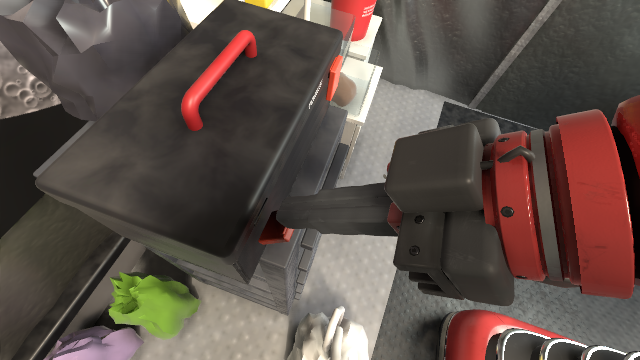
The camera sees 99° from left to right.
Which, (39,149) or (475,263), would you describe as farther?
(39,149)

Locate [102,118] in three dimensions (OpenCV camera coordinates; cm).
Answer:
(-20.3, -5.8, 25.5)

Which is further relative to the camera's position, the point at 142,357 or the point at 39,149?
the point at 142,357

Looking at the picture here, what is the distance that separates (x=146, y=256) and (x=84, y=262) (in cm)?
22.8

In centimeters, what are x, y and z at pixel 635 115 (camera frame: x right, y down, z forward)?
(9.9, -2.0, 8.5)

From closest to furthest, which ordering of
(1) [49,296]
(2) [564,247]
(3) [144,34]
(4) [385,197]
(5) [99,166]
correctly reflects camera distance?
1. (2) [564,247]
2. (4) [385,197]
3. (5) [99,166]
4. (3) [144,34]
5. (1) [49,296]

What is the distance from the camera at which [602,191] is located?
0.08 metres

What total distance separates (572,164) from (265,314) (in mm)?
1103

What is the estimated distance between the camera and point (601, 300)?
1.17 m

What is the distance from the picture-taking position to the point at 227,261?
219 millimetres

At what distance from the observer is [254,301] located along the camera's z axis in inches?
39.06

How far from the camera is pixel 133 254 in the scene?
1.03 metres

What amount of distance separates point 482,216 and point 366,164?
1322 millimetres

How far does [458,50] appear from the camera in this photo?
1492mm

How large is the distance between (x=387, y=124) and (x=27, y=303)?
158.3 centimetres

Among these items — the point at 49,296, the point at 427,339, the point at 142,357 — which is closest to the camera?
the point at 49,296

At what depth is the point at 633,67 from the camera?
1275 millimetres

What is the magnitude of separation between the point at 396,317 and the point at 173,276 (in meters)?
0.88

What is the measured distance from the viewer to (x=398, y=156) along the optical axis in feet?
0.41

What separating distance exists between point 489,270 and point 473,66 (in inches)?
69.86

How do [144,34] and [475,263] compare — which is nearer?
[475,263]

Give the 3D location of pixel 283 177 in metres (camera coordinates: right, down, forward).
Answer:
(-0.042, -0.003, 0.313)

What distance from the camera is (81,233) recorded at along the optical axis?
0.81 meters
